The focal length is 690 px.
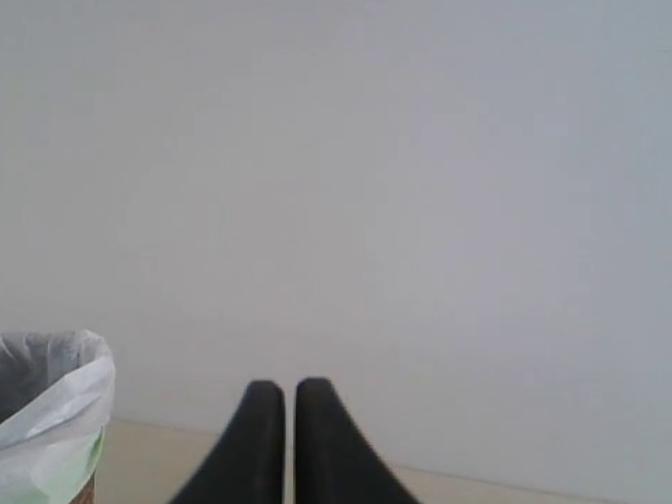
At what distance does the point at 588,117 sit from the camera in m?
0.703

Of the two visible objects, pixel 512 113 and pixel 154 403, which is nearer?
pixel 512 113

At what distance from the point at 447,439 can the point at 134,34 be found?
1.991ft

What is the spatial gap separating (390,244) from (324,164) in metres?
0.118

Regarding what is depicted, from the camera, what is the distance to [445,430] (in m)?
0.855

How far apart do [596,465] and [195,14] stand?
68.2 centimetres

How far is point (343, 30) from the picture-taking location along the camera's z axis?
730 millimetres

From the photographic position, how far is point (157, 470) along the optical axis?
34.96 inches

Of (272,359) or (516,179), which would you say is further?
(272,359)

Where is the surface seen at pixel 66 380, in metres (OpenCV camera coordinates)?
(-0.221, 0.106, 0.562)

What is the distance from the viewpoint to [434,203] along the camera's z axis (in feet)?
2.517

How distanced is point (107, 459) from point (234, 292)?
288 mm

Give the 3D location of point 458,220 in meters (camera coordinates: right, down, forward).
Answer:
(0.133, -0.035, 0.767)

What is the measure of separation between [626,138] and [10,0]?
705mm

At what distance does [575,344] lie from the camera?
2.564 ft

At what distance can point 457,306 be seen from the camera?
80.0 centimetres

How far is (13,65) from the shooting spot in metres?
0.837

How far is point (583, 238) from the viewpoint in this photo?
74.2cm

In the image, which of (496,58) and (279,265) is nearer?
(496,58)

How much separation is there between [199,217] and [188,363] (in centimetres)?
20.8

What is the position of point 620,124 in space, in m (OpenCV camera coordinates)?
(0.277, -0.125, 0.699)
